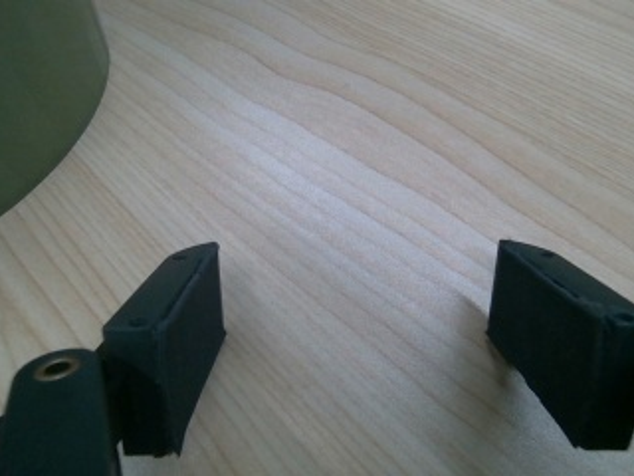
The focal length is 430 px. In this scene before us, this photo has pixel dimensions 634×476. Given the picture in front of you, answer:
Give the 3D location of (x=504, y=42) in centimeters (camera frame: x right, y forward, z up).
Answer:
(7.1, 16.1, 7.4)

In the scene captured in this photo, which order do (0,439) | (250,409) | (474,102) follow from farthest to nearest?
(474,102) > (250,409) > (0,439)

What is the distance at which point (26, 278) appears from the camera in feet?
0.371

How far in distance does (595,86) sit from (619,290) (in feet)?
0.260

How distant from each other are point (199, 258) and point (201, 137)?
2.64 inches

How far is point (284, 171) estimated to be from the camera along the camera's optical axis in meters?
0.130

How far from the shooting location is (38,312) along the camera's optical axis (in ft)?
0.356

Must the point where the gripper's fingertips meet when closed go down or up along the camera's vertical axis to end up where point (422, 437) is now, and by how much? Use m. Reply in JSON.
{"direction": "down", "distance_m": 0.037}

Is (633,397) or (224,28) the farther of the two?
(224,28)

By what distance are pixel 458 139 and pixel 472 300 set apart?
0.179 ft

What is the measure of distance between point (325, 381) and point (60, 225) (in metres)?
0.086

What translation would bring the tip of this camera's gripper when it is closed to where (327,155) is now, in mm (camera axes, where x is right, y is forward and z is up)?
(-6, 21, 32)

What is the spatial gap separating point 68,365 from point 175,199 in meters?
0.071

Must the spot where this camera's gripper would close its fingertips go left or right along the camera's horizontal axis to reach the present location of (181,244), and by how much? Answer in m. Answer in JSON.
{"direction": "left", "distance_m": 0.047}

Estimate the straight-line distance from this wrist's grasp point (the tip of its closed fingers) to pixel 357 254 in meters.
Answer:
0.004

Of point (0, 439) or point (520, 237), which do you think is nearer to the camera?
point (0, 439)

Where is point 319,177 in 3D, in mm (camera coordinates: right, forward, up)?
(1, 129, 18)

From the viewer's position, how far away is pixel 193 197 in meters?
0.126

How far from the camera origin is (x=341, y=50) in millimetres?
159

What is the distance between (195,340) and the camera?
7.5cm

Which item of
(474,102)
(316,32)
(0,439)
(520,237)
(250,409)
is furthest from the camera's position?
(316,32)

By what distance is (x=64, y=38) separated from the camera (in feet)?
0.406

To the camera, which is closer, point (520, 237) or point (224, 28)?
point (520, 237)

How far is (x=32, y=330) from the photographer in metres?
0.106

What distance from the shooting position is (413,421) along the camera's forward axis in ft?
0.309

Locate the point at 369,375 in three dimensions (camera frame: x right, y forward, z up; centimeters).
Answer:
(1.2, 9.9, -3.2)

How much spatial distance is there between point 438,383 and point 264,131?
91mm
